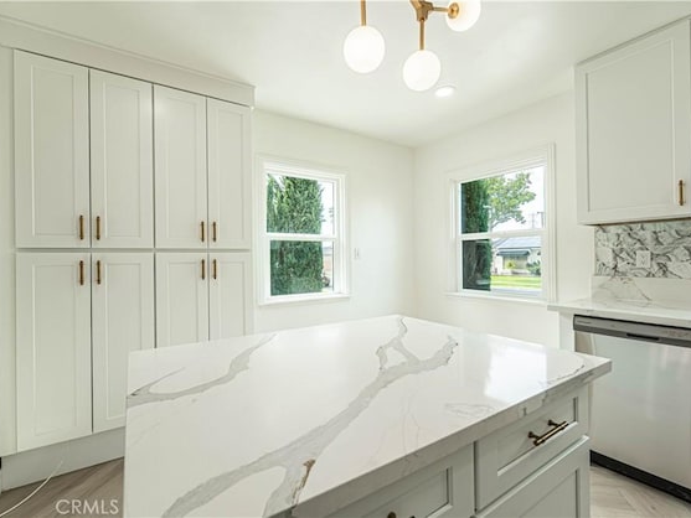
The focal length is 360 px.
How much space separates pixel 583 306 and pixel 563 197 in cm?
106

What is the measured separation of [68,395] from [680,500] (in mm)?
3333

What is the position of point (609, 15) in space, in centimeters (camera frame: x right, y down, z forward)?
(141, -130, 189)

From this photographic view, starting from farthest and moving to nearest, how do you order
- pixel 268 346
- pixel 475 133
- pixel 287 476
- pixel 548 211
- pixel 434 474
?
pixel 475 133 → pixel 548 211 → pixel 268 346 → pixel 434 474 → pixel 287 476

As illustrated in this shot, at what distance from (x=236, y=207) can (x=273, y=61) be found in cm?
102

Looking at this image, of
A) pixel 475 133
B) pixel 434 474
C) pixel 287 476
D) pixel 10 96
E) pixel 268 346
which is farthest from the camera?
pixel 475 133

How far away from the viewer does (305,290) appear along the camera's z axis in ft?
11.4

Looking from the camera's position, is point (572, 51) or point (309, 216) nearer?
point (572, 51)

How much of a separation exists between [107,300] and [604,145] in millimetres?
3246

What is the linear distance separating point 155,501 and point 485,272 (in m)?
3.45

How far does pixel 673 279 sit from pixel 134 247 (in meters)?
3.37

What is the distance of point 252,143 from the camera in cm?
279

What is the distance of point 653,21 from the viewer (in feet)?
6.36

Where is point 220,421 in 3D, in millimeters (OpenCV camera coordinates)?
(-258, 336, 735)

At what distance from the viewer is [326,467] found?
0.57m

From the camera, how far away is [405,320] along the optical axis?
1.74m

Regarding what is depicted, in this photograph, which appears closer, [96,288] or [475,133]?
[96,288]

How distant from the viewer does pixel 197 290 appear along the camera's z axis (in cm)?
249

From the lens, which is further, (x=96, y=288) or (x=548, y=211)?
(x=548, y=211)

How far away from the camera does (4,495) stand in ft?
6.32

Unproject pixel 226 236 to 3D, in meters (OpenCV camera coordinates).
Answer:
(-0.87, -0.17, 2.61)

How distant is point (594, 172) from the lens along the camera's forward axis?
2304 millimetres

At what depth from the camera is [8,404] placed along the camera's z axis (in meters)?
1.92
